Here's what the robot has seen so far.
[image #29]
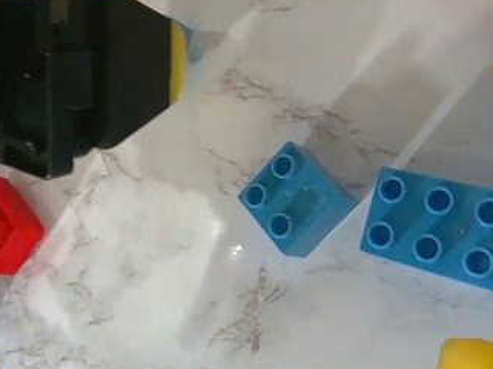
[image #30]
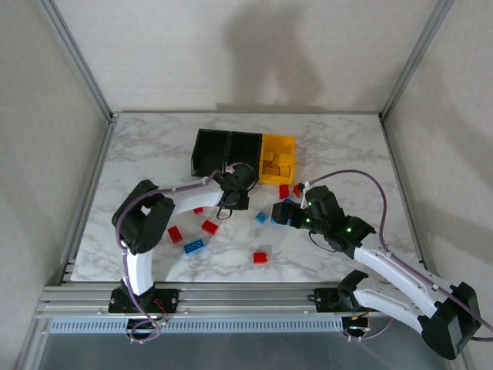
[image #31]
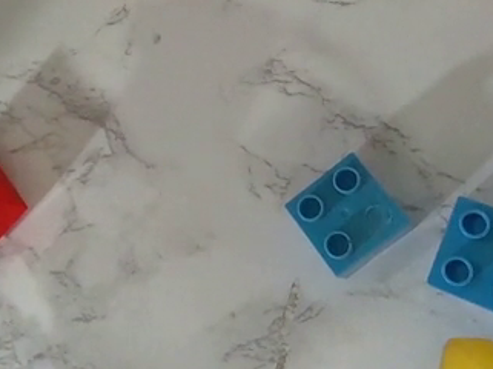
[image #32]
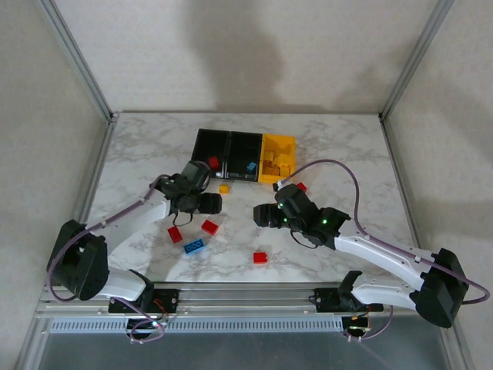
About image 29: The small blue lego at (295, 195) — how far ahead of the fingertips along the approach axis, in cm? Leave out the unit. 13.0
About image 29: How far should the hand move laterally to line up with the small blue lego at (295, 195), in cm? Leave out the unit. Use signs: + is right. 3.0
